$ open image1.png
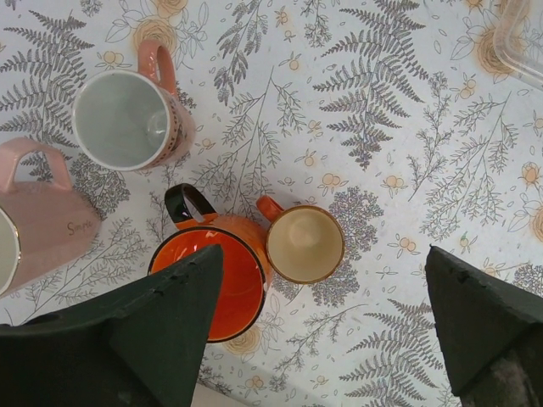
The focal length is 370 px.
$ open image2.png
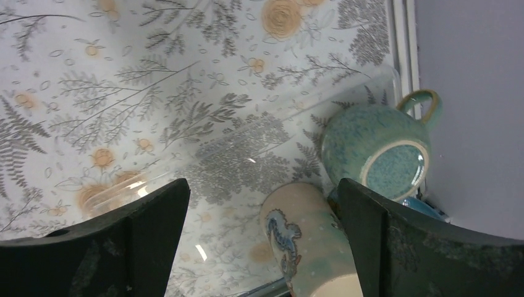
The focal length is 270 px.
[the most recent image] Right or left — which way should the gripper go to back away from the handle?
left
